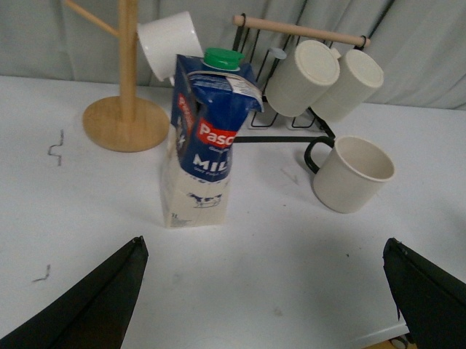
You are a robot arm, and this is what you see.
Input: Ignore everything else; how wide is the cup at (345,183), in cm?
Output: 11.1 centimeters
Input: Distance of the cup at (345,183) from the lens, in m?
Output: 0.392 meters
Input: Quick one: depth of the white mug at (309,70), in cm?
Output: 39.4 centimeters
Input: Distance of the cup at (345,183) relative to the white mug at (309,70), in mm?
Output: 161 millimeters
